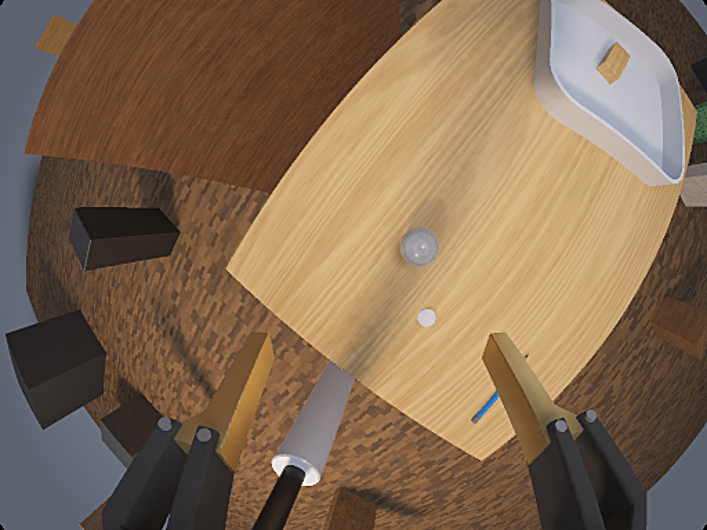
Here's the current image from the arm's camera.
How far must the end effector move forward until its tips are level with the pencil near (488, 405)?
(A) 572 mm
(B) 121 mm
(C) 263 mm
B
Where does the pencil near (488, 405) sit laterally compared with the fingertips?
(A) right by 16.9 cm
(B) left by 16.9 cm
A
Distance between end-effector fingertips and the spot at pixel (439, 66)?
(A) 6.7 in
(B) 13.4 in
B
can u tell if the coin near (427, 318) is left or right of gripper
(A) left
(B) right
B
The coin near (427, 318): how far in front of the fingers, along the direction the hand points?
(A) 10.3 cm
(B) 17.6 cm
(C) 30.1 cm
B
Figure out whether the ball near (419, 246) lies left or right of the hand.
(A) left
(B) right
B
